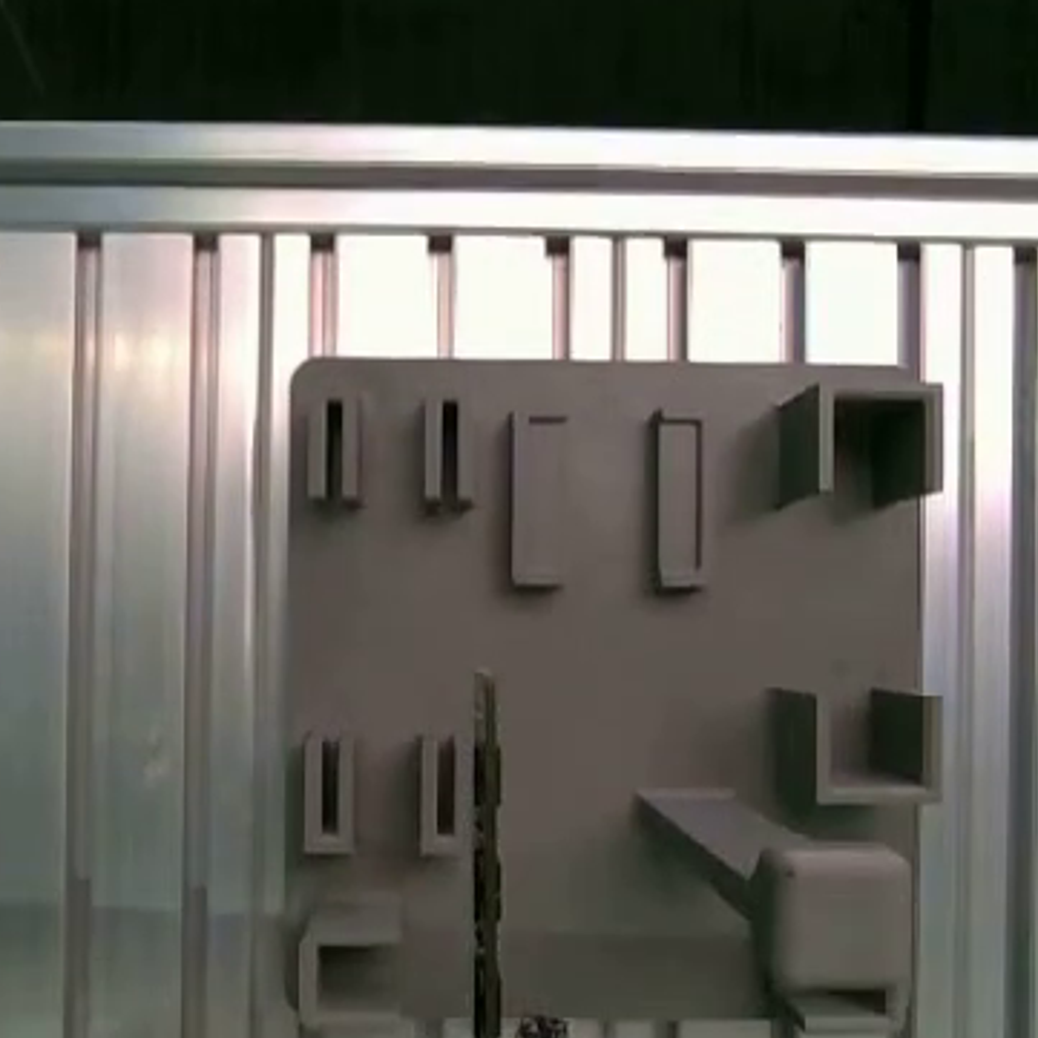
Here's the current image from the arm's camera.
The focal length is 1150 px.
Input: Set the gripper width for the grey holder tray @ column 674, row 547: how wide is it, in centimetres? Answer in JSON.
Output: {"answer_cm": 19.7}
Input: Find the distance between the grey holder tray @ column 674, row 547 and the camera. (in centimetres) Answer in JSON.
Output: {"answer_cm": 36.3}
